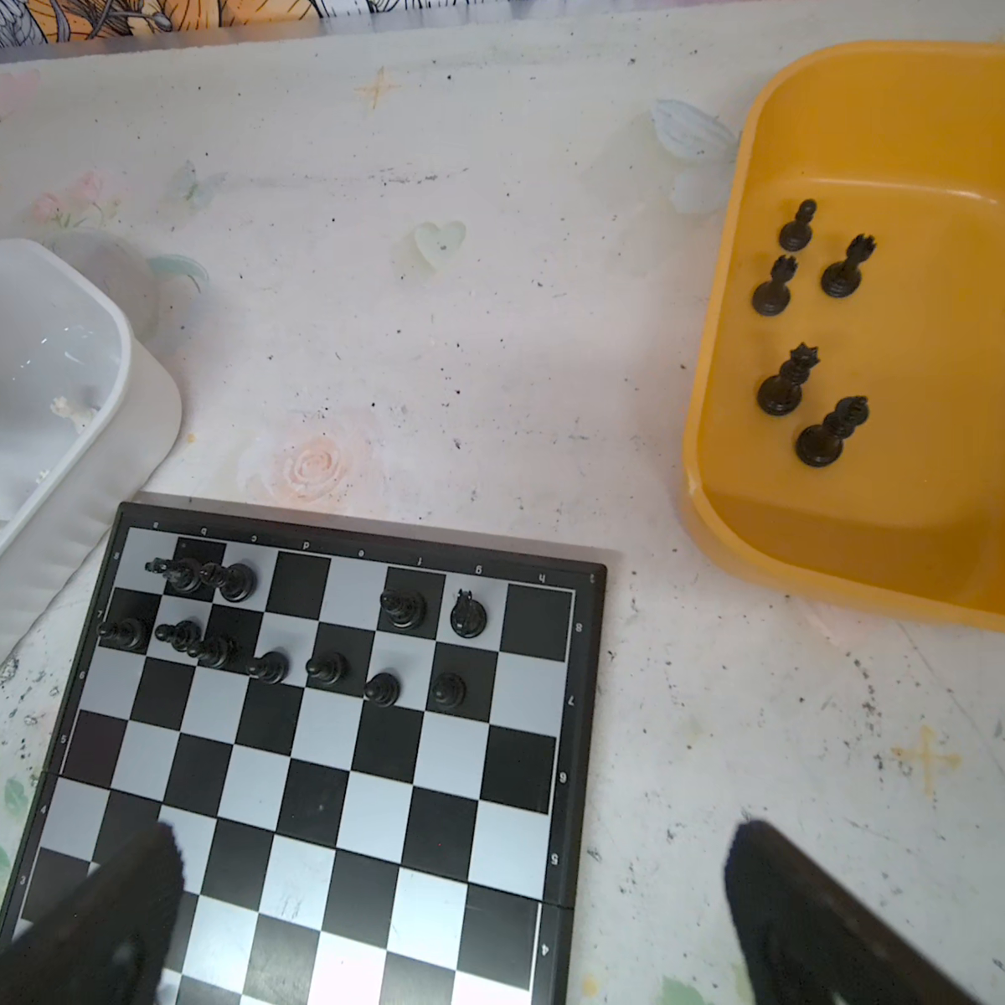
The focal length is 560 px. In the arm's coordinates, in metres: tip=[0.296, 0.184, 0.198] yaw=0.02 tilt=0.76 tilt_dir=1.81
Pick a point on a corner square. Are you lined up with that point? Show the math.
Corner square: at (539, 609)
Spot straight below the gripper: (525, 751)
Error right in the picture ≈ 0.009 m
Error up in the picture ≈ 0.061 m
Picture right, in the arm's axes = (cos(yaw), sin(yaw)) = (cos(0.02), sin(0.02)) = (1.000, 0.020)
Picture up, in the arm's axes = (-sin(yaw), cos(yaw)) = (-0.020, 1.000)
Move = error right · picture right + error up · picture up = 0.009 · (1.000, 0.020) + 0.061 · (-0.020, 1.000) = (0.008, 0.061) m
Target = tip + move = (0.296, 0.184) + (0.008, 0.061) = (0.304, 0.245) m
Distance to move = √(0.008² + 0.061²) = 0.062 m
Lined up (within 0.02 m)? 0.062 ≥ 0.02, so no
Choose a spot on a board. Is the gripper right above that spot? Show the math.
Board: at (378, 835)
Spot straight below the gripper: (525, 751)
Error right in the picture ≈ -0.070 m
Error up in the picture ≈ -0.035 m
Picture right, in the arm's axes = (cos(yaw), sin(yaw)) = (cos(0.02), sin(0.02)) = (1.000, 0.020)
Picture up, in the arm's axes = (-sin(yaw), cos(yaw)) = (-0.020, 1.000)
Move = error right · picture right + error up · picture up = -0.070 · (1.000, 0.020) + (-0.035) · (-0.020, 1.000) = (-0.069, -0.036) m
Target = tip + move = (0.296, 0.184) + (-0.069, -0.036) = (0.227, 0.148) m
Distance to move = √((-0.069)² + (-0.036)²) = 0.078 m
Lined up (within 0.02 m)? 0.078 ≥ 0.02, so no
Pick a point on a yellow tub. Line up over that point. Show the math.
Yellow tub: at (992, 511)
Spot straight below the gripper: (525, 751)
Error right in the picture ≈ 0.219 m
Error up in the picture ≈ 0.099 m
Picture right, in the arm's axes = (cos(yaw), sin(yaw)) = (cos(0.02), sin(0.02)) = (1.000, 0.020)
Picture up, in the arm's axes = (-sin(yaw), cos(yaw)) = (-0.020, 1.000)
Move = error right · picture right + error up · picture up = 0.219 · (1.000, 0.020) + 0.099 · (-0.020, 1.000) = (0.217, 0.103) m
Target = tip + move = (0.296, 0.184) + (0.217, 0.103) = (0.513, 0.287) m
Distance to move = √(0.217² + 0.103²) = 0.240 m
Lined up to begin with (within 0.02 m)? 0.240 ≥ 0.02, so no
